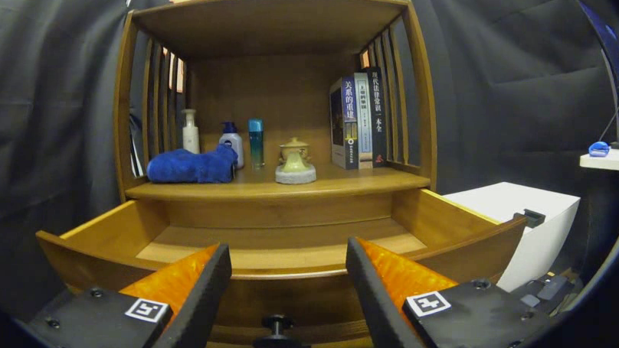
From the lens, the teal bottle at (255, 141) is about 26.3 inches away.
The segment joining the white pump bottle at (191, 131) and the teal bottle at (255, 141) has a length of 7.3 inches.
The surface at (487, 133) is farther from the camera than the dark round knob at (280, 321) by 38.0 inches.
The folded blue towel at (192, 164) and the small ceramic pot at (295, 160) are 7.8 inches apart.
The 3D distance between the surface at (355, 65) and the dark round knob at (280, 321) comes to 30.7 inches.
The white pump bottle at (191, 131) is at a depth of 24.7 inches.
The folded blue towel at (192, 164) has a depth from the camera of 17.3 inches.
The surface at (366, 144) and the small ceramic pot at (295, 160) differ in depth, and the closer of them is the small ceramic pot at (295, 160).
